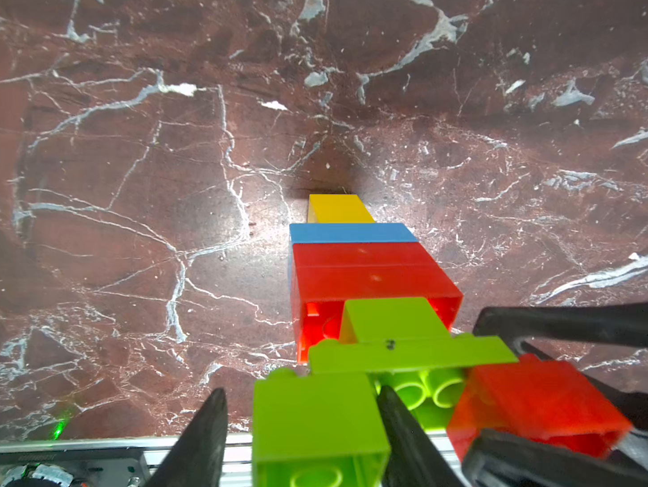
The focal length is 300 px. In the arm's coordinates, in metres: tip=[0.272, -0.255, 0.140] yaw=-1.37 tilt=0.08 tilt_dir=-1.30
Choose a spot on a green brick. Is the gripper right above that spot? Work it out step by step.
Green brick: at (317, 422)
Where the gripper would land: (300, 399)
Error right in the picture ≈ 0.004 m
Error up in the picture ≈ 0.013 m, ignoring height (the point only appears below the landing spot because of the viewpoint)
Picture right, in the arm's axes = (cos(yaw), sin(yaw)) = (cos(-1.37), sin(-1.37)) = (0.199, -0.980)
Picture up, in the arm's axes = (-sin(yaw), cos(yaw)) = (0.980, 0.199)
Move = error right × picture right + error up × picture up = 0.004 × (0.199, -0.980) + 0.013 × (0.980, 0.199) = (0.014, -0.001) m
Goal = tip + move = (0.272, -0.255) + (0.014, -0.001) = (0.286, -0.256) m
Distance to move = √(0.014² + (-0.001)²) = 0.014 m
Lined up (within 0.02 m)? 0.014 < 0.02, so yes
